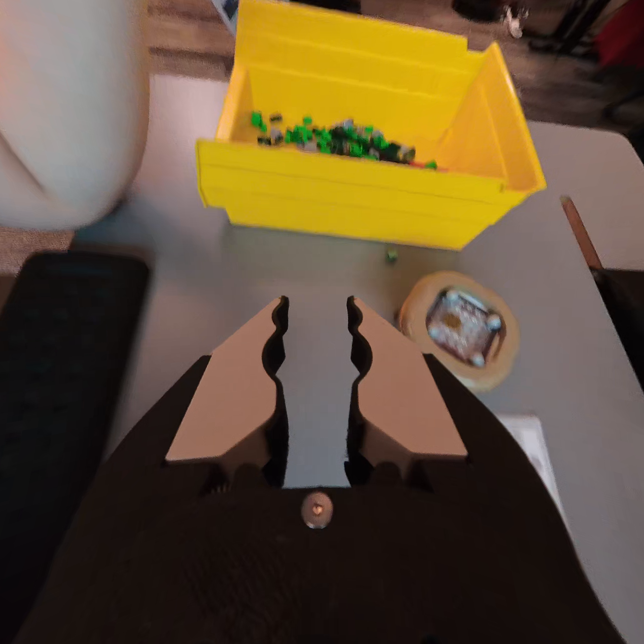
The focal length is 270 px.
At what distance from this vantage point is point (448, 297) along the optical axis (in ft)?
0.764

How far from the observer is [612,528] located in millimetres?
225

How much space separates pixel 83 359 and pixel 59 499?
9.4 centimetres

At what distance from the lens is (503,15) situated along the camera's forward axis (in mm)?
2108

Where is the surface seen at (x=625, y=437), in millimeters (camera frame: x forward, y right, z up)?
(256, 288, -110)

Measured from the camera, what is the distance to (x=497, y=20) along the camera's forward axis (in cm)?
210.4

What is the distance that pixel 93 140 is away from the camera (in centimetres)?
18.8

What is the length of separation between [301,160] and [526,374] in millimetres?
289

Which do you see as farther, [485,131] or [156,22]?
[156,22]

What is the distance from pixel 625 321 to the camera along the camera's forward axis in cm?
31.2

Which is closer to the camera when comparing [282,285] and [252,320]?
[252,320]

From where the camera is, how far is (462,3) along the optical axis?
2013 mm

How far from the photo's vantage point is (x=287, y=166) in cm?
21.3

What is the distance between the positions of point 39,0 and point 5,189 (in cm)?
11.7

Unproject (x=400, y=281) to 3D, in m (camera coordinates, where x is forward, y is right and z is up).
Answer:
(0.294, 0.085, 0.044)

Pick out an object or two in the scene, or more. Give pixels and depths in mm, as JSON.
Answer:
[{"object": "table", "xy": [216, 278], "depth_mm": 271}, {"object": "yellow bin", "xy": [348, 205], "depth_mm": 255}]

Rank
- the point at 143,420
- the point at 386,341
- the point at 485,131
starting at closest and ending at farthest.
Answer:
the point at 143,420 → the point at 386,341 → the point at 485,131

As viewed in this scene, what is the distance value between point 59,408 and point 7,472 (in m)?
0.044
